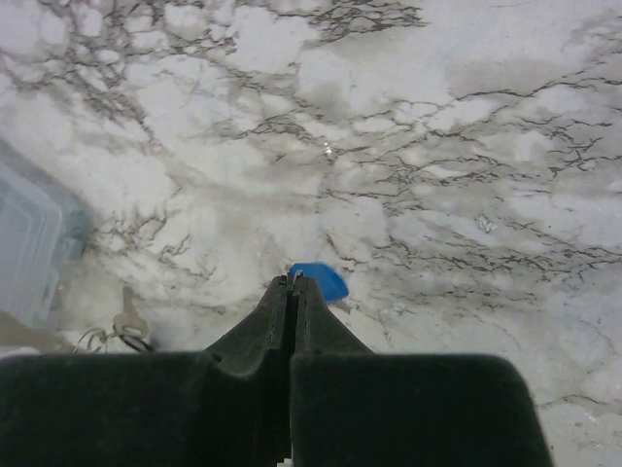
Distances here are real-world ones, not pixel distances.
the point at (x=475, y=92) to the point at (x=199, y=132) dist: 18.1 cm
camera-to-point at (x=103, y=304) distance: 31.9 cm
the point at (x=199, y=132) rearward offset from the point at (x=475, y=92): 6.5 cm
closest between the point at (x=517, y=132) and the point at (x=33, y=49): the point at (x=517, y=132)
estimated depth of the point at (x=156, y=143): 28.5 cm
